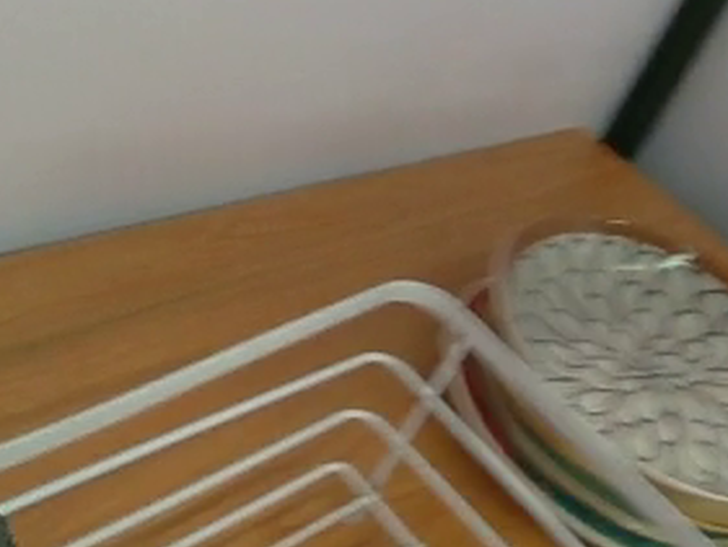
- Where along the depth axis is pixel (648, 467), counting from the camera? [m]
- 0.472 m
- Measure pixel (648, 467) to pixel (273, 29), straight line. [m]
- 0.293 m
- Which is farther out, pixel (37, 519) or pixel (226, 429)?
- Pixel (226, 429)
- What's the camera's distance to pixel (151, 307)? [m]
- 0.524 m
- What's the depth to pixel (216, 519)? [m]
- 0.441 m
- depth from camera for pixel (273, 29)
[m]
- 0.539 m
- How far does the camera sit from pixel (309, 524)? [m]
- 0.456 m
